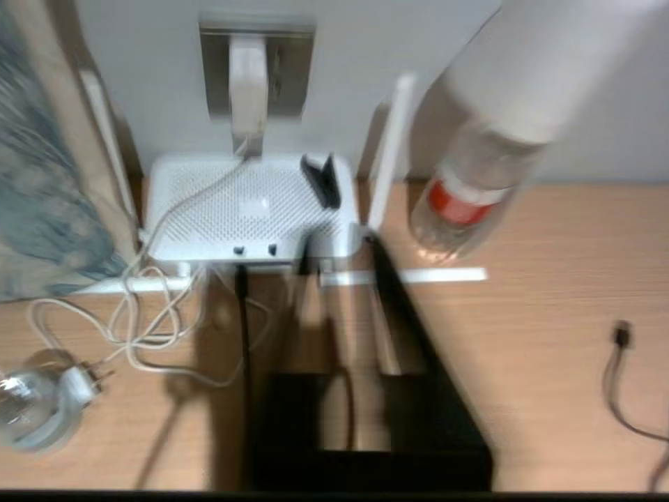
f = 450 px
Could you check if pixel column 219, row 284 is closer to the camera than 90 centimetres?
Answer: yes
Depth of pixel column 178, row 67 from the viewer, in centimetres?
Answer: About 37.0 centimetres from the camera.
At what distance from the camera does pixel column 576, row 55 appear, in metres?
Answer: 0.273 metres, roughly.
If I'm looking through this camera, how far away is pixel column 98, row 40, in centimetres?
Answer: 34.0 centimetres or so.
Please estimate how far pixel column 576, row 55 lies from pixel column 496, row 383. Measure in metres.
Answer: Somewhere around 0.276 metres.
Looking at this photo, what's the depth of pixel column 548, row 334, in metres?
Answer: Estimated at 0.449 metres.
